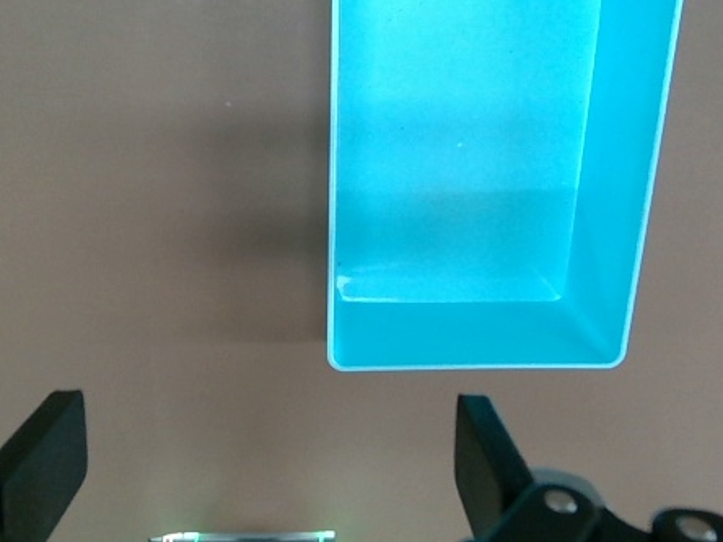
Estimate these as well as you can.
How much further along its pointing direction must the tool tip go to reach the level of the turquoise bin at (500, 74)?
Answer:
389 mm.
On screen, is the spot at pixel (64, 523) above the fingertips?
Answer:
No.
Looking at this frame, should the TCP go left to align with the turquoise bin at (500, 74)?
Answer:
No.
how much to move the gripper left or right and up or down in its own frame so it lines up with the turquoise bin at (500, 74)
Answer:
Right: 171 mm and up: 108 mm.
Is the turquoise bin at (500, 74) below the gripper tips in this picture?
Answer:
No.
